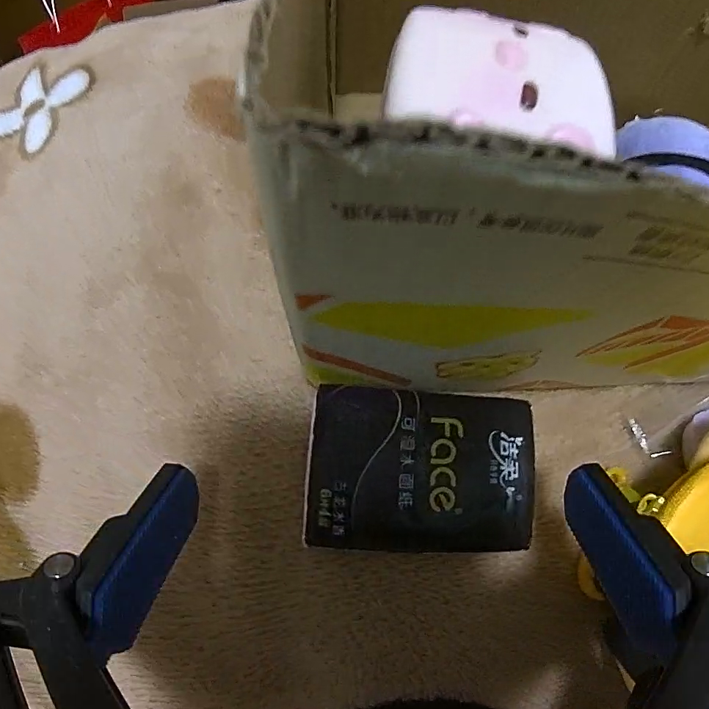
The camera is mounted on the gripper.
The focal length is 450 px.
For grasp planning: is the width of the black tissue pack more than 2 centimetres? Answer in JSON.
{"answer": true}

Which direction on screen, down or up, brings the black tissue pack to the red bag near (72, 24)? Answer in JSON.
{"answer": "up"}

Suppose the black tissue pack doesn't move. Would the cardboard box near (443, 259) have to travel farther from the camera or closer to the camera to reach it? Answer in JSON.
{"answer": "farther"}

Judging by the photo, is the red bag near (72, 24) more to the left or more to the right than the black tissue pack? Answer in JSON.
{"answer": "left"}

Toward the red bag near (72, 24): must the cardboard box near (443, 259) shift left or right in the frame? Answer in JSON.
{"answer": "left"}

